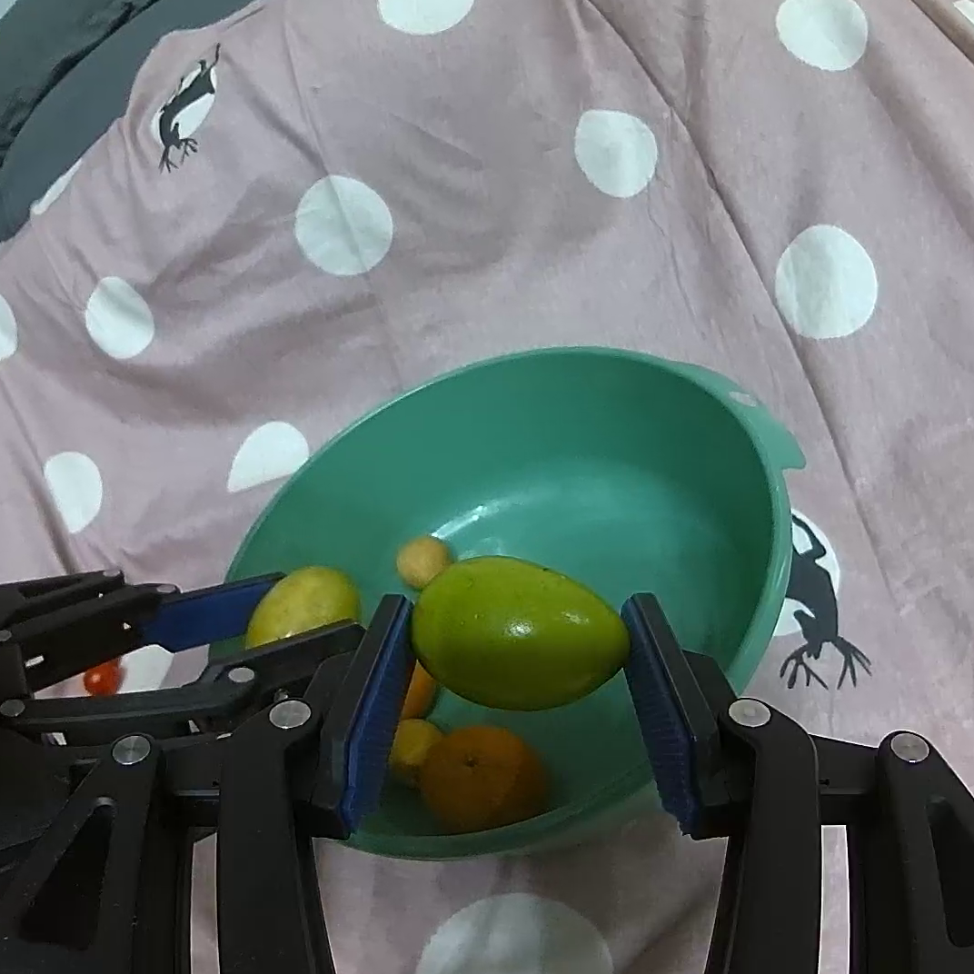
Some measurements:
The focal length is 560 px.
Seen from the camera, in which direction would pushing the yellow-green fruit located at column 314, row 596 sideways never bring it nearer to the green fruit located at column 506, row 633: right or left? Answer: Left
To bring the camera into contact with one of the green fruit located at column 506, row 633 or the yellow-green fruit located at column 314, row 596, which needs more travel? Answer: The yellow-green fruit
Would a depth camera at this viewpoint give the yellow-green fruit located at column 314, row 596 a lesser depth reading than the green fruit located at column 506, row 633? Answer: No
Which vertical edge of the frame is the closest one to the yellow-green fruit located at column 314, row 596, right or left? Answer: Left
